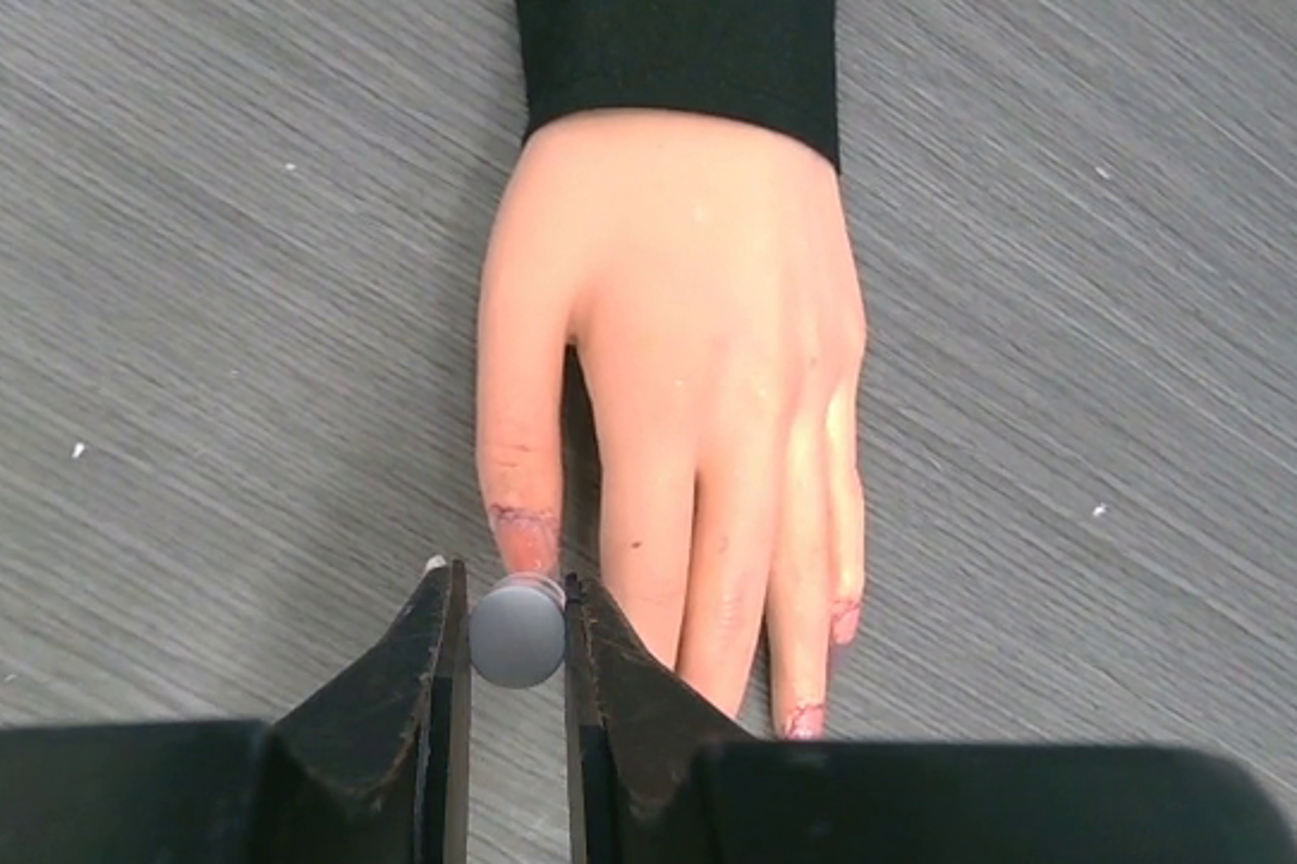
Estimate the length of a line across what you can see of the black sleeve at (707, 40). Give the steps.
Physical size ≈ 6.5 cm
Opposite edges: (522, 40), (833, 40)
Size in pixels = 833 − 522 = 311 px
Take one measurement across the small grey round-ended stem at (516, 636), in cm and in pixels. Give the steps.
Physical size ≈ 1.6 cm
Opposite edges: (516, 575), (516, 688)
Size in pixels = 688 − 575 = 113 px
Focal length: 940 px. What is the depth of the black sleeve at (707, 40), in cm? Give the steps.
Distance = focal length × physical size ÷ size in pixels = 940 × 6.5 ÷ 311 = 19.6 cm
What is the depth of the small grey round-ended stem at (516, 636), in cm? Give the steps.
Distance = focal length × physical size ÷ size in pixels = 940 × 1.6 ÷ 113 = 13.3 cm
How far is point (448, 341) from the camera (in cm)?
21.4
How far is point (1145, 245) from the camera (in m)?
0.249
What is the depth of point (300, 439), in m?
0.207
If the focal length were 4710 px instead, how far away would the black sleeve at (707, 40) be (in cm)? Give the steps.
Distance = focal length × physical size ÷ size in pixels = 4710 × 6.5 ÷ 311 = 98.4 cm
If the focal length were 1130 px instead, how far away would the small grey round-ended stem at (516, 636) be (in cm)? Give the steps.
Distance = focal length × physical size ÷ size in pixels = 1130 × 1.6 ÷ 113 = 16.0 cm
